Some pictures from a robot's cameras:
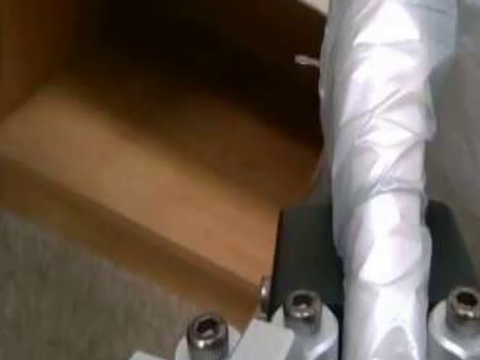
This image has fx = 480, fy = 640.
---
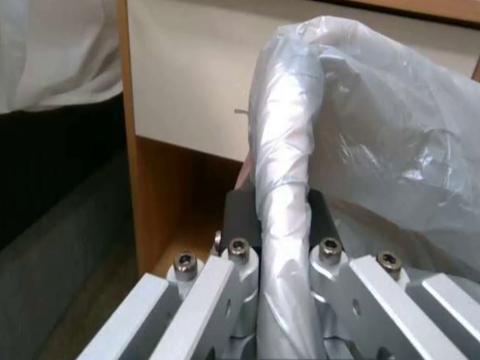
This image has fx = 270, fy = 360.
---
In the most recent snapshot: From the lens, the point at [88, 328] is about 19.4 inches away.
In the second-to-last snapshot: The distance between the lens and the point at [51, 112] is 20.9 inches.
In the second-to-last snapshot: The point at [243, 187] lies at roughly 21.4 inches from the camera.
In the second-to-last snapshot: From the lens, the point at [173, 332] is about 19.9 inches away.
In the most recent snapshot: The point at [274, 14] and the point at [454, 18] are 6.2 inches apart.
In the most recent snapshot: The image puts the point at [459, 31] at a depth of 9.0 inches.
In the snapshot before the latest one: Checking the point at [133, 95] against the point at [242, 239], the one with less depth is the point at [242, 239].
